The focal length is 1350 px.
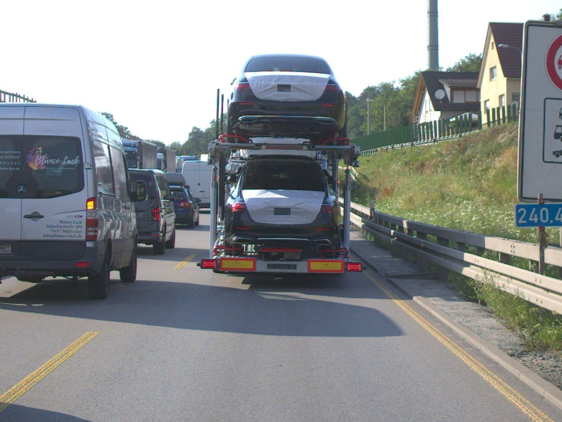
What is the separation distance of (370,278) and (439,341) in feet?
34.2

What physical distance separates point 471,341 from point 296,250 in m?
8.62

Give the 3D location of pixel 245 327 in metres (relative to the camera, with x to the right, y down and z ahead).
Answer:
(-0.40, 1.29, 15.13)

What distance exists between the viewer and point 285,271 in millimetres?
20860

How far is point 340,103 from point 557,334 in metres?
8.11

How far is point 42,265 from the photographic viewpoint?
56.4 feet

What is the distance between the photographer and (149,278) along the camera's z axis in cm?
2290

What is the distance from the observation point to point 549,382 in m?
10.5

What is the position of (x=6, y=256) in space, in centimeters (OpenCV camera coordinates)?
(-350, 57, 1728)

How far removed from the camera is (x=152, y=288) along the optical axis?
2088 centimetres

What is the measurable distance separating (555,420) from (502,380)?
6.26 ft

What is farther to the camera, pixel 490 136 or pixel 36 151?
pixel 490 136

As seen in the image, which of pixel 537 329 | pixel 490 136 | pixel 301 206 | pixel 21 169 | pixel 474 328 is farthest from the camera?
pixel 490 136

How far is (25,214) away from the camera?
17.1 metres

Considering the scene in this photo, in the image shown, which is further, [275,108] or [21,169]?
[275,108]

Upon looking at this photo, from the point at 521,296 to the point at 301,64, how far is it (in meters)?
7.26

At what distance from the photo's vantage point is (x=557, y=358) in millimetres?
12719

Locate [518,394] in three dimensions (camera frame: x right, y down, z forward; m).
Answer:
(1.80, 1.37, 10.21)

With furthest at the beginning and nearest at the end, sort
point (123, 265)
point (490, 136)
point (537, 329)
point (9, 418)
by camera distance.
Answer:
point (490, 136)
point (123, 265)
point (537, 329)
point (9, 418)

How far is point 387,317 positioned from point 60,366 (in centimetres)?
599

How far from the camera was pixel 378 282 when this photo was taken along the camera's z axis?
75.7 ft

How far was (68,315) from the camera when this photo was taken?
16298mm

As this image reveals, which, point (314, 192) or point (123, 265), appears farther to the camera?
point (314, 192)
